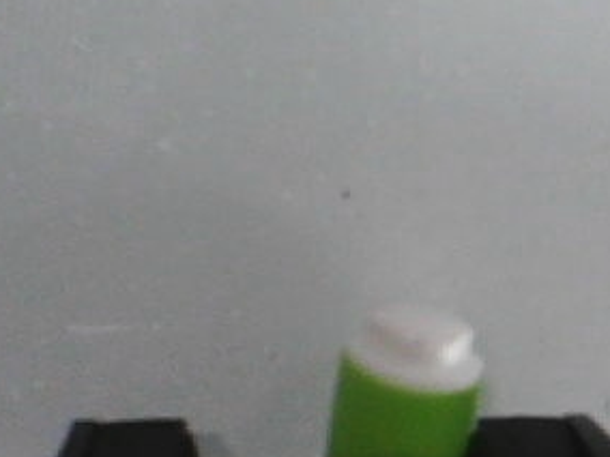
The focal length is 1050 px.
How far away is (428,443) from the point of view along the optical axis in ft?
0.349

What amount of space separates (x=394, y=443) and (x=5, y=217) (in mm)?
48

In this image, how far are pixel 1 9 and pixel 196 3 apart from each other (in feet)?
0.067

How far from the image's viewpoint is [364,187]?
0.116 m

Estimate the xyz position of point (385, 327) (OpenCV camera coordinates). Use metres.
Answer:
(0.009, 0.010, 0.112)

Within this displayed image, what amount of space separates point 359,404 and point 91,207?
0.036 meters

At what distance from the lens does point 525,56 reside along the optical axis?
114mm

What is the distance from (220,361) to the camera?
120 millimetres

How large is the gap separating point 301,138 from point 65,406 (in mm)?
41

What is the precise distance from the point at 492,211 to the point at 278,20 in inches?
1.25

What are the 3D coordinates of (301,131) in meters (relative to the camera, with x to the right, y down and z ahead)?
(0.000, -0.011, 0.115)

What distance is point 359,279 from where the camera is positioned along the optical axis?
11.9 cm

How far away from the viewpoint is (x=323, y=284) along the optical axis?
0.389ft

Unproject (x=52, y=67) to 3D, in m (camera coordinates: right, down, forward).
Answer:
(-0.027, -0.017, 0.113)

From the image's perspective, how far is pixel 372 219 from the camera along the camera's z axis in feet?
0.384

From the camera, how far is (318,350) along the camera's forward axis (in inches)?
4.73

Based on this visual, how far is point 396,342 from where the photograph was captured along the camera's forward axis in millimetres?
109
